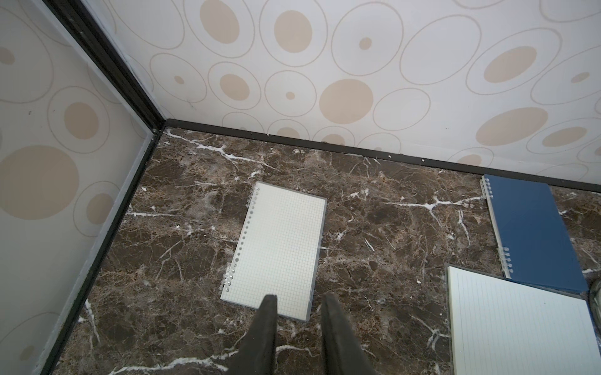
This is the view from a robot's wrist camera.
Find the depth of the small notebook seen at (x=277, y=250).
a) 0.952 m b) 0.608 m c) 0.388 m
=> c
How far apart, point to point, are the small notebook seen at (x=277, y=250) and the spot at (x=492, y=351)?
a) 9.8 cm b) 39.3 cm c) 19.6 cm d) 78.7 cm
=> b
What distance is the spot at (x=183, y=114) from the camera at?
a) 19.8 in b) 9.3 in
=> a
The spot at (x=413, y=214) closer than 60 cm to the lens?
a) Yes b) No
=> a
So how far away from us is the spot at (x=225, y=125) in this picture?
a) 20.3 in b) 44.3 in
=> a
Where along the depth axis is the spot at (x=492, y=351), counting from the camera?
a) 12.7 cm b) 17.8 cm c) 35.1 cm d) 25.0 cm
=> c
